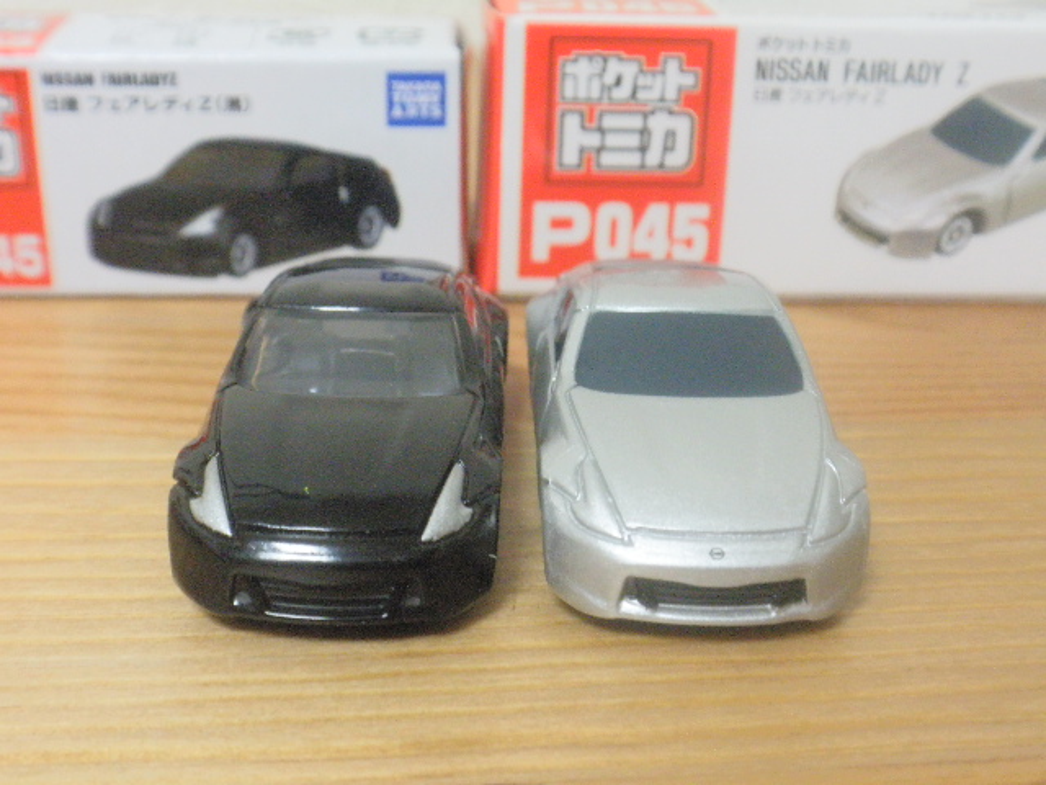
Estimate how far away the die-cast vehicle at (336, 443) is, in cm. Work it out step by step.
Endpoints: (336, 257), (336, 628)
Physical size ≈ 2.6 cm
Apparent size = 628 − 257 = 371 px
Focal length ≈ 1570 px
Distance from the camera = focal length × physical size / apparent size = 1570 × 2.6 / 371 = 11.0 cm
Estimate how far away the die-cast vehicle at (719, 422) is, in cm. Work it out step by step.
Endpoints: (696, 264), (696, 625)
Physical size ≈ 2.6 cm
Apparent size = 625 − 264 = 361 px
Distance from the camera = focal length × physical size / apparent size = 1570 × 2.6 / 361 = 11.3 cm
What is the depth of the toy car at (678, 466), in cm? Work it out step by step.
Endpoints: (697, 265), (700, 627)
Physical size ≈ 2.6 cm
Apparent size = √((700 − 697)² + (627 − 265)²) = 362 px
Distance from the camera = focal length × physical size / apparent size = 1570 × 2.6 / 362 = 11.3 cm
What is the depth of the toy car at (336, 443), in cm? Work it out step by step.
Endpoints: (336, 257), (336, 628)
Physical size ≈ 2.6 cm
Apparent size = 628 − 257 = 371 px
Distance from the camera = focal length × physical size / apparent size = 1570 × 2.6 / 371 = 11.0 cm
